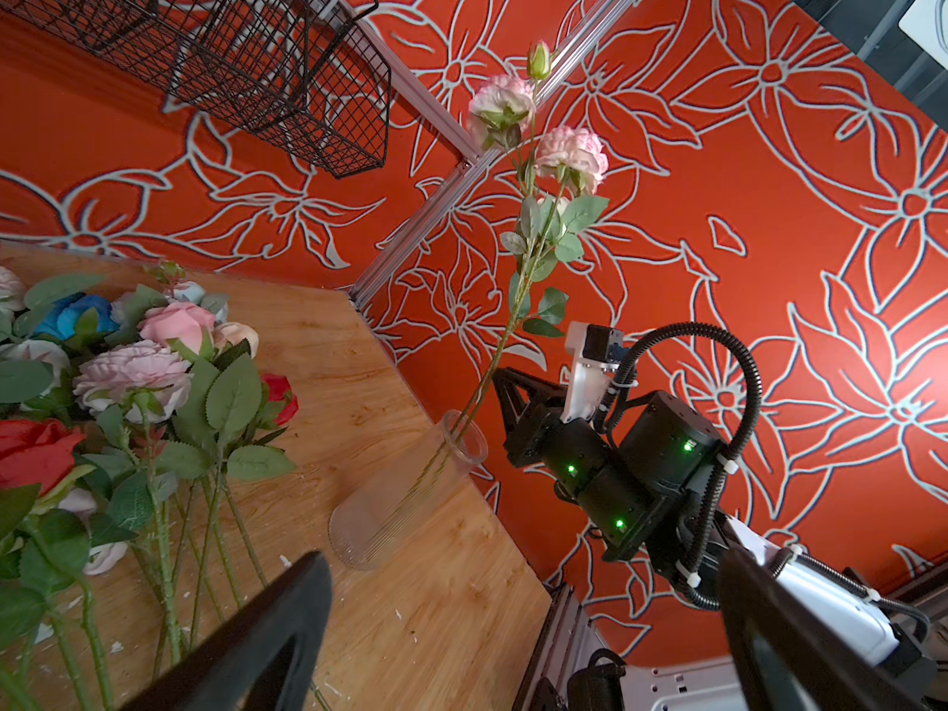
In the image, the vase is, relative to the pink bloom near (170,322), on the right.
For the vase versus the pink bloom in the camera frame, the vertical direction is down.
